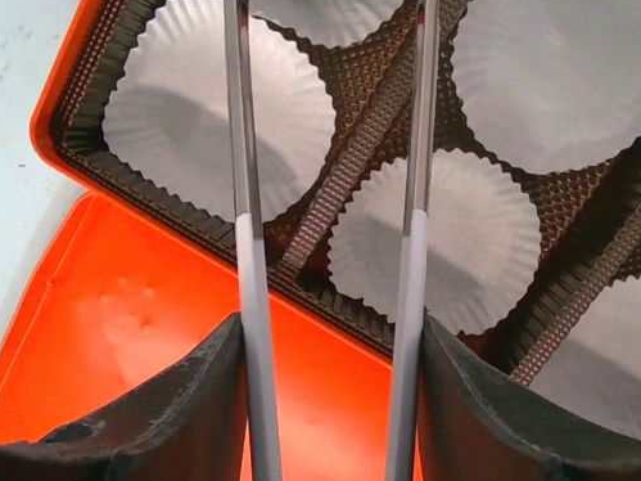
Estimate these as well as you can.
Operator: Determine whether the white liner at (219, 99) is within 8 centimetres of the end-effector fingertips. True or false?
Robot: False
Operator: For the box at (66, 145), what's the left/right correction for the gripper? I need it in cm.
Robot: Left 10 centimetres
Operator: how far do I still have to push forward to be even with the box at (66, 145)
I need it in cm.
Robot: 9 centimetres
